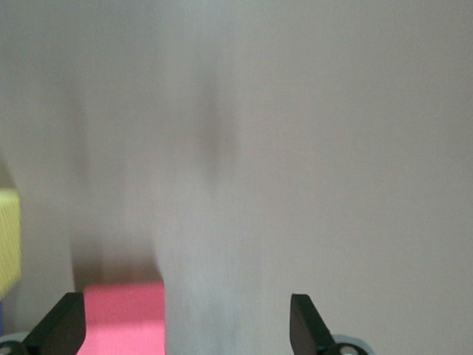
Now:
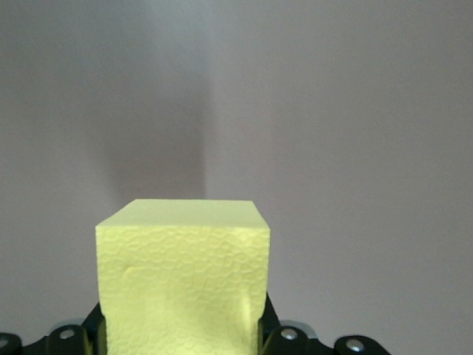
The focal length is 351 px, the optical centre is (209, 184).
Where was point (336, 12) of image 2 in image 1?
out of view
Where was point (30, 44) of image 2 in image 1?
out of view
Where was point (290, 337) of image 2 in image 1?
on the gripper
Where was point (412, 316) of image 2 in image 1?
[417, 89]
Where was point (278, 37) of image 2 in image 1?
out of view
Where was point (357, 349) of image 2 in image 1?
on the gripper
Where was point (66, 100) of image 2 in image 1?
out of view
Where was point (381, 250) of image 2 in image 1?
[390, 3]
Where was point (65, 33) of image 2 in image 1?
out of view
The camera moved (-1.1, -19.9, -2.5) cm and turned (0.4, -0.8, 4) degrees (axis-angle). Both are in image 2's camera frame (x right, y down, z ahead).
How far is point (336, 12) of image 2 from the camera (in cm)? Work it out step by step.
Match in image 1: out of view, so can't triangulate
Estimated depth ~ 25.8 cm
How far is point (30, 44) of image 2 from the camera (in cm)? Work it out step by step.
Match in image 1: out of view, so can't triangulate
Estimated depth ~ 23.2 cm
